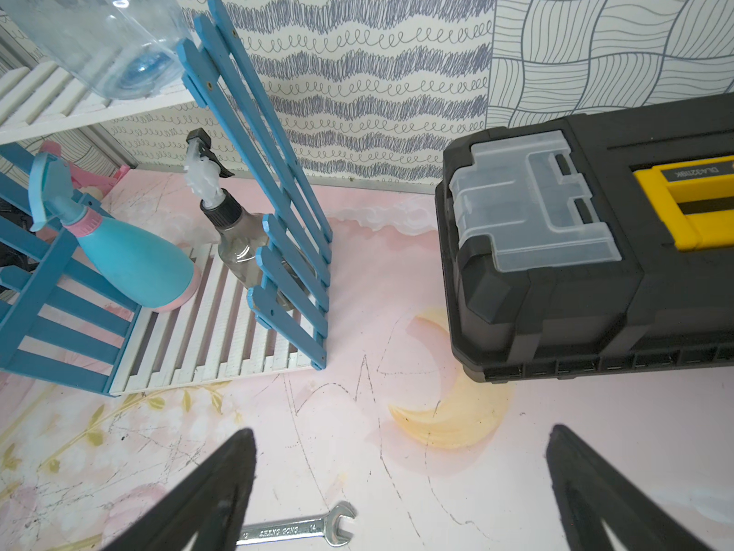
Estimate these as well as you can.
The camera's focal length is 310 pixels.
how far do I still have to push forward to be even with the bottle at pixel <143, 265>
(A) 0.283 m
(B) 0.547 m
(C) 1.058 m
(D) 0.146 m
(A)
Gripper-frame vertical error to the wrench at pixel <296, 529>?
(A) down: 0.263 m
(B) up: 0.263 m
(A)
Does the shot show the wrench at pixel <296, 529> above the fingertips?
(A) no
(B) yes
(A)
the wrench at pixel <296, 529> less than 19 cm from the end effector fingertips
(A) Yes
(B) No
(B)
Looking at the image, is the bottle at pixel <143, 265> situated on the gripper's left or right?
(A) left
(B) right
(A)
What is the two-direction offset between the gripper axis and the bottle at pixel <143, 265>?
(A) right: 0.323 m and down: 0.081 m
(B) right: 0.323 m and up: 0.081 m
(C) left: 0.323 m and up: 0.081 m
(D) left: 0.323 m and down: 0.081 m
(D)
